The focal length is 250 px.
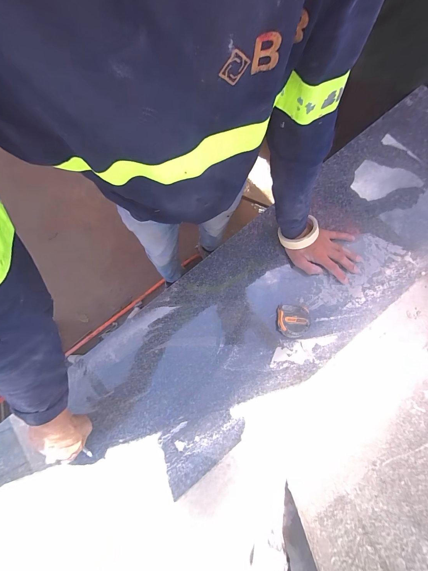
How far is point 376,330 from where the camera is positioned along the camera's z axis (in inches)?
23.25

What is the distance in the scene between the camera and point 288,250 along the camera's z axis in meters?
0.594

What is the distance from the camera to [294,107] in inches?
11.88

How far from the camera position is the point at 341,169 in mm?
669

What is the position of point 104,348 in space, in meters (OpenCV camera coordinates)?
(-0.265, 0.154, 0.620)

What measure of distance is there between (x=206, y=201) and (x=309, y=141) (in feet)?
0.600

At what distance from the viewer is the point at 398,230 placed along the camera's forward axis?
0.616 meters

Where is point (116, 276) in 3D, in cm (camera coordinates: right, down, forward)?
(-57.7, -5.3, 152.6)

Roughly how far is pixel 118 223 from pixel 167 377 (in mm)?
1238

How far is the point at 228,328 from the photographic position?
1.955 feet

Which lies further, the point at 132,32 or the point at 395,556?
the point at 395,556

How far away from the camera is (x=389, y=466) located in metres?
0.376

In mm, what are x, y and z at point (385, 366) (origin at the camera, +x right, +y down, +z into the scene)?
(398, 187, 562)

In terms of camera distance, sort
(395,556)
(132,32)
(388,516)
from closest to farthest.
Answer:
(132,32) < (395,556) < (388,516)

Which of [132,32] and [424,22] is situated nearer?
[132,32]

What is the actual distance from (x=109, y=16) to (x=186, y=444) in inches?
25.53

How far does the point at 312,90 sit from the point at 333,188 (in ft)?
1.428

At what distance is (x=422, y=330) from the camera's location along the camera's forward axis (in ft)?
1.916

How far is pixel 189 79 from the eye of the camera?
0.637 feet

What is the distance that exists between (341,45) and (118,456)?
0.773 m

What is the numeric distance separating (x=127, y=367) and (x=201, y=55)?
0.586 meters

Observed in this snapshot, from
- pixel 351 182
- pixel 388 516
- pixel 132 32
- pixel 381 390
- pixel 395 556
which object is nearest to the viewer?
pixel 132 32

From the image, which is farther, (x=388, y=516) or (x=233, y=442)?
(x=233, y=442)
